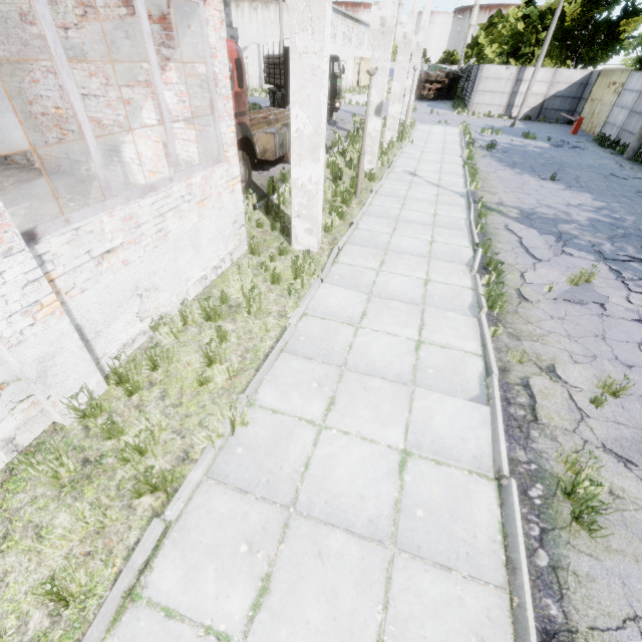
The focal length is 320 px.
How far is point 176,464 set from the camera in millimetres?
3461

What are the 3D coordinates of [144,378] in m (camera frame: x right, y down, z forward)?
(-2.38, 0.78, 4.35)

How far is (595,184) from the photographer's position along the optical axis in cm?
1313

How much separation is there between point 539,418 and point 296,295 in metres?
3.81

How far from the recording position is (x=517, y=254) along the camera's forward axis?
25.6ft

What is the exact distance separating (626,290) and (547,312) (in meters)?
2.36

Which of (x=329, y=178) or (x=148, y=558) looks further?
(x=329, y=178)

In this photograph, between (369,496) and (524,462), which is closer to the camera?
(369,496)

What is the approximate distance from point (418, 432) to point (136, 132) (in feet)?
23.8

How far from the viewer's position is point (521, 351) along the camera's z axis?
510 cm

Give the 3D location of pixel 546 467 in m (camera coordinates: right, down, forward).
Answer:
(2.54, 1.66, 3.62)

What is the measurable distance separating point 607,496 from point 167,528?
4.50 meters

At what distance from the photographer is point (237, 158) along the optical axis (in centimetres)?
614

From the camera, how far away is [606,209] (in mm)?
10727

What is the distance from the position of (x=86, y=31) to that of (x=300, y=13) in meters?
3.63

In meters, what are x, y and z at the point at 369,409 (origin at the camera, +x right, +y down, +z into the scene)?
(0.62, 1.14, 4.12)

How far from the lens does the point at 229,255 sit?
6.66 meters

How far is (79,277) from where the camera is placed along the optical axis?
3.69 meters

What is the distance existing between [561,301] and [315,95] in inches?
236

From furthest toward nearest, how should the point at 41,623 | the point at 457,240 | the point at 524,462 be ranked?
the point at 457,240, the point at 524,462, the point at 41,623

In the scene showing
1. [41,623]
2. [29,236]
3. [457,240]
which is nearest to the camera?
[41,623]

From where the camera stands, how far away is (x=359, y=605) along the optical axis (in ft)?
8.64

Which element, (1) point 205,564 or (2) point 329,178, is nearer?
(1) point 205,564
